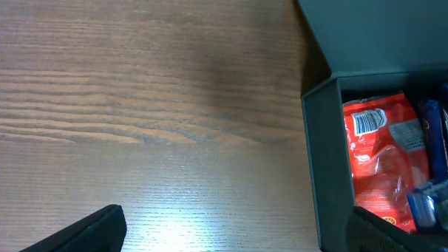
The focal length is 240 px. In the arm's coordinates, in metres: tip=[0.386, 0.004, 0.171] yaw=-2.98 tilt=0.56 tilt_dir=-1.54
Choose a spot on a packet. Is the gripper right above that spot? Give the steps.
Packet: pixel (384, 135)
Going straight down, the gripper lands at: (218, 179)
Error right in the picture ≈ 0.158 m
Error up in the picture ≈ 0.048 m
Picture right, in the arm's axes = (cos(yaw), sin(yaw)) = (cos(-2.98), sin(-2.98)) = (-0.987, -0.161)
Picture up, in the arm's axes = (-sin(yaw), cos(yaw)) = (0.161, -0.987)
Move = error right · picture right + error up · picture up = 0.158 · (-0.987, -0.161) + 0.048 · (0.161, -0.987) = (-0.148, -0.073) m
Goal = tip + move = (0.386, 0.004) + (-0.148, -0.073) = (0.238, -0.069) m
Distance to move = √((-0.148)² + (-0.073)²) = 0.165 m
Lined up (within 0.02 m)? 0.165 ≥ 0.02, so no
